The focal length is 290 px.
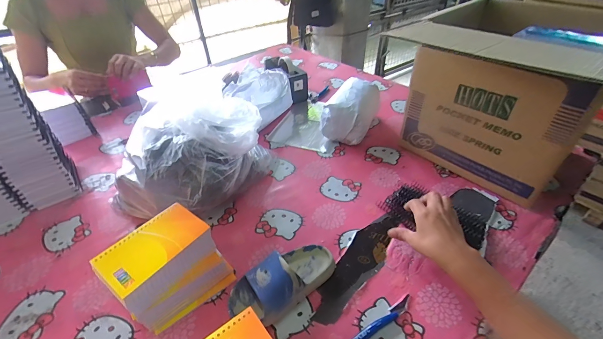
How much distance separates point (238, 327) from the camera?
325 millimetres

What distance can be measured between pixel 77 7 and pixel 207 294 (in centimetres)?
117.0

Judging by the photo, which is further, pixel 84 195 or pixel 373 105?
pixel 373 105

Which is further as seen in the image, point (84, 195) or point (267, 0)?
point (267, 0)

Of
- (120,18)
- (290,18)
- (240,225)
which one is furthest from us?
(290,18)

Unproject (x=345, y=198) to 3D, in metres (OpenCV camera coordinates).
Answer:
(0.092, 0.061, 0.614)

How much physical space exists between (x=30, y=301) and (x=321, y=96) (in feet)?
2.928

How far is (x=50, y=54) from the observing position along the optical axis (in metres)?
1.069

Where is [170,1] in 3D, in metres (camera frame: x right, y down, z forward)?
(-0.691, -0.889, 1.547)

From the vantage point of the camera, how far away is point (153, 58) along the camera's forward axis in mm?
1109

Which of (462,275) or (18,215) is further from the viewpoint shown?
(18,215)

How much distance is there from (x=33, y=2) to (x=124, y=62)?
1.237ft

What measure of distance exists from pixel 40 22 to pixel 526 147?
1.463 m

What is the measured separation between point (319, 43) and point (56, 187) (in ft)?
6.761

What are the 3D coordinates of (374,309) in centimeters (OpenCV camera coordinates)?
(10.8, 20.8, 43.6)

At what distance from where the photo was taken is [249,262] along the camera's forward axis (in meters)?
0.501

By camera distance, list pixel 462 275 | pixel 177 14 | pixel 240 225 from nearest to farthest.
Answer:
pixel 462 275 → pixel 240 225 → pixel 177 14

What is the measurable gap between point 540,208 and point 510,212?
6.7 cm

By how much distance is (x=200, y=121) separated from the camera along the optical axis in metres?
0.480

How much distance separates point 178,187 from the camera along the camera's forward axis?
50.7 cm

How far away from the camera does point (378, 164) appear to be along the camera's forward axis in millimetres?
691

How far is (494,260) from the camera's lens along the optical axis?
1.616 feet

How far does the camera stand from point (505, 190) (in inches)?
22.92
